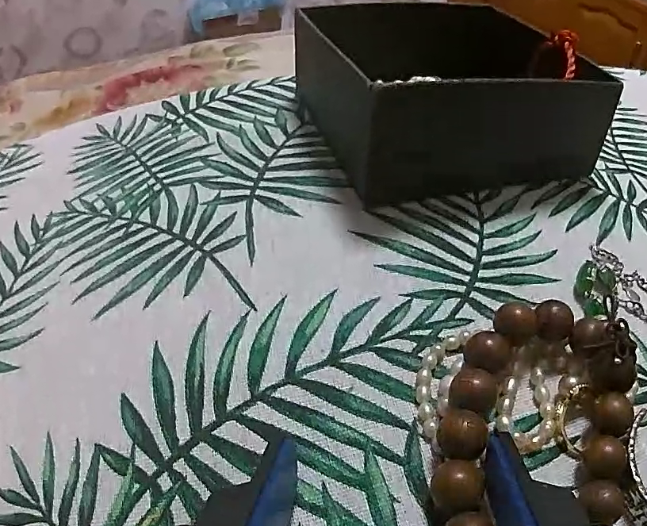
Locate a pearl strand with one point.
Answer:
[434,357]

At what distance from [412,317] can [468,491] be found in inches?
2.68

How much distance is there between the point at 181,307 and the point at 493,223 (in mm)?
130

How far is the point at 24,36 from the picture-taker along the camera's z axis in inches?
60.31

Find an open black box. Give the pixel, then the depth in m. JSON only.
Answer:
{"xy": [472, 132], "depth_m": 0.188}

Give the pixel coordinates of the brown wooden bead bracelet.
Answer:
[464, 434]

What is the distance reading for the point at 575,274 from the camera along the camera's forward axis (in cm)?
17.6

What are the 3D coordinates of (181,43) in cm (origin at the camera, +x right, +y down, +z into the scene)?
(-61.0, -91.7, 182.9)

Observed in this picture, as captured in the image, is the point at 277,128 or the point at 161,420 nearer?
the point at 161,420

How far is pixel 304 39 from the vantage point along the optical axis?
24.0 centimetres

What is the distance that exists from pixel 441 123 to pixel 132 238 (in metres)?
0.134

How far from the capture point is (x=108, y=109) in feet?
3.172

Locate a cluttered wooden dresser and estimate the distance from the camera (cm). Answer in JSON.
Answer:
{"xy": [633, 15], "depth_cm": 114.9}

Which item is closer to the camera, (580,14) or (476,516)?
(476,516)

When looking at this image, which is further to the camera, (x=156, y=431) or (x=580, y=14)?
(x=580, y=14)

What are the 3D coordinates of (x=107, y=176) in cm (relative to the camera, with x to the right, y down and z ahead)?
(-11.3, -4.7, 23.6)

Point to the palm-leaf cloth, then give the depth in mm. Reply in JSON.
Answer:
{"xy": [156, 339], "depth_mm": 158}

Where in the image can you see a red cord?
[569, 56]

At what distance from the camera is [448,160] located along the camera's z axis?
19.6cm

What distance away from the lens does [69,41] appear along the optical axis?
1.633m

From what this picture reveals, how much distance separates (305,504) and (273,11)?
1942mm

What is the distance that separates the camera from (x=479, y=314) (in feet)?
0.532

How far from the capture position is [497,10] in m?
0.266
